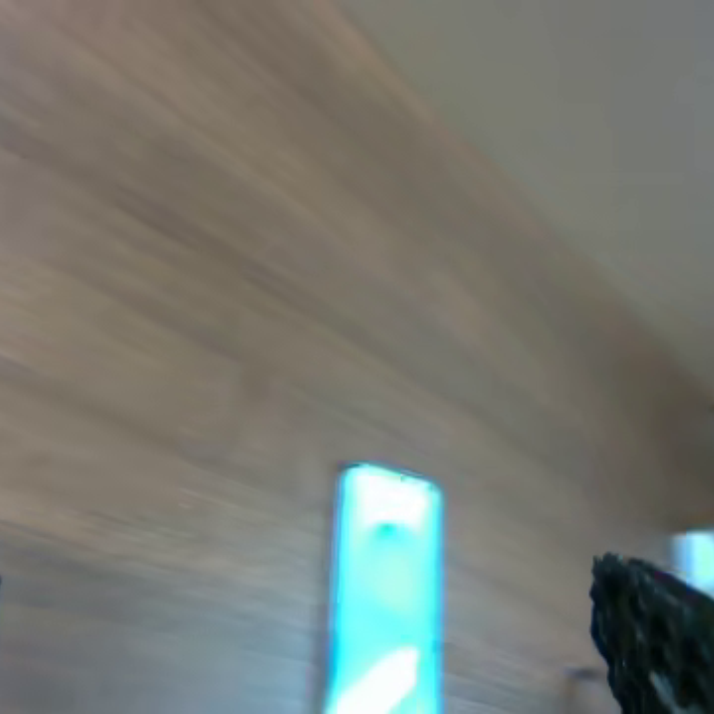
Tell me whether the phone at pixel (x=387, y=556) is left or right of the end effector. right
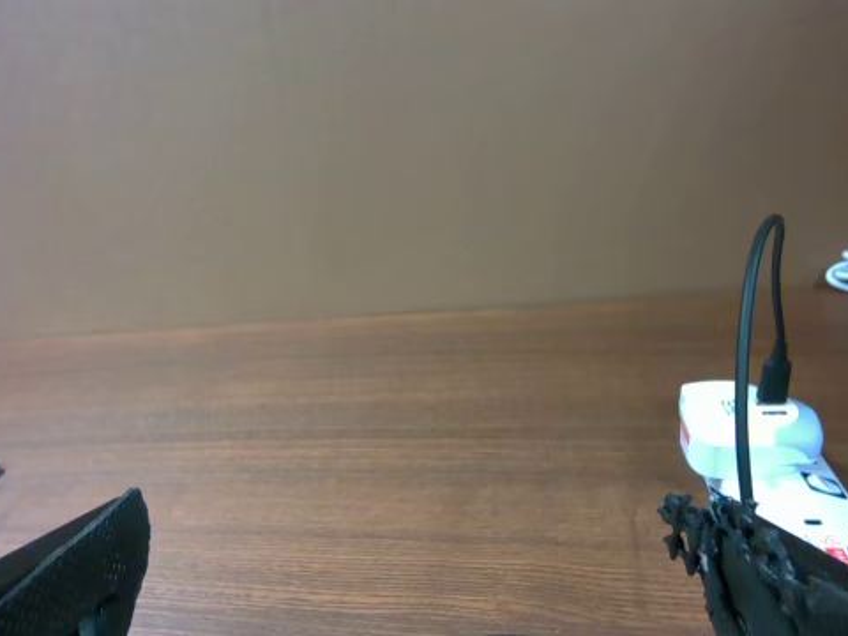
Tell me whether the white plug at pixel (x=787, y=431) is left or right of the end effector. right
